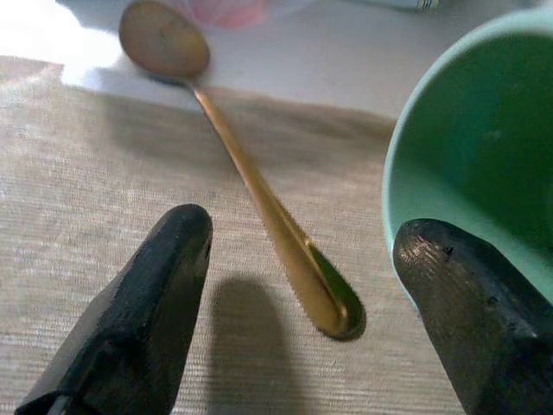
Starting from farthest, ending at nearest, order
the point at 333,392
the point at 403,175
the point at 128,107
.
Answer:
the point at 128,107
the point at 403,175
the point at 333,392

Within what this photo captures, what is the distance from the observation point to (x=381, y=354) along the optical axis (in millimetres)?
111

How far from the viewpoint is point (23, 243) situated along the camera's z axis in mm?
113

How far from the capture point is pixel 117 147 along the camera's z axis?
143mm

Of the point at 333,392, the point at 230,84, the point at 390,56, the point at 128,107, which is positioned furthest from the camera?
the point at 390,56

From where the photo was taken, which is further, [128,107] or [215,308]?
[128,107]

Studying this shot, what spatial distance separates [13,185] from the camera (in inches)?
4.89

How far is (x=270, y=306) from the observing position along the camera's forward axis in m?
0.114

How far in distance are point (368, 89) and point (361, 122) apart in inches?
1.27

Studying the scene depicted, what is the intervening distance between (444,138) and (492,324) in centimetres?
7.6

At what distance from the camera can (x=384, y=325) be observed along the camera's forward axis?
0.382 feet

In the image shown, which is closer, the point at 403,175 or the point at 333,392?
the point at 333,392

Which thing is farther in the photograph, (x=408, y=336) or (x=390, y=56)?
(x=390, y=56)

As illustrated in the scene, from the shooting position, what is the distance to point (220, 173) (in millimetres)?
143

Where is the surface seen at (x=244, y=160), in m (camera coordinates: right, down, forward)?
(-0.013, -0.018, 0.149)

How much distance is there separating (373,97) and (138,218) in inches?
5.49

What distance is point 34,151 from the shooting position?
0.134 meters

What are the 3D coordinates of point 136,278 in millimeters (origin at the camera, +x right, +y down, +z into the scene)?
(-26, 14, 65)

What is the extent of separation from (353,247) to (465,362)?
0.063 meters

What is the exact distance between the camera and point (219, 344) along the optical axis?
105 mm

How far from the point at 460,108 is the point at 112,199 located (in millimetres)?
124

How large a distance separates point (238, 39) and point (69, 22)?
9.3 centimetres

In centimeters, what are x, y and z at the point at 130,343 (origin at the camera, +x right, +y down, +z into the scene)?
(-2.3, 2.3, 5.6)
